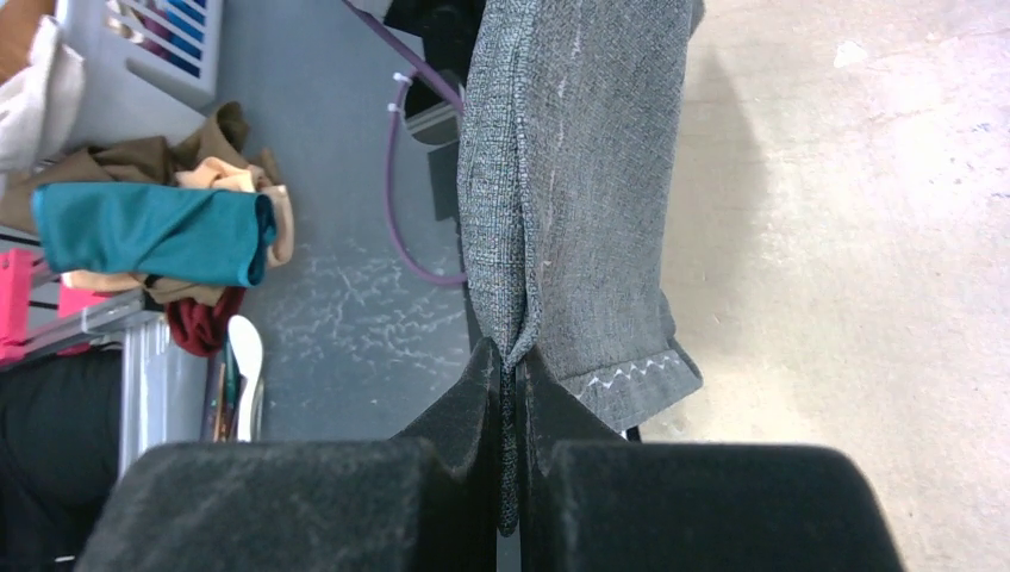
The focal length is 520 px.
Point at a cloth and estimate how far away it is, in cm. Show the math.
Pixel: (194, 235)
Endpoints: (149, 273), (156, 186)
Apparent span = √((156 - 149)² + (273 - 186)²) = 87 px
True span ≈ 8.9 cm
Distance from the camera = focal length · true span / apparent span = 520 · 8.9 / 87 = 53.2 cm
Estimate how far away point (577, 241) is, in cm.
15.6
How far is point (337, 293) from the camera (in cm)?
48.1
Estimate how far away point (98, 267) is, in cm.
53.3
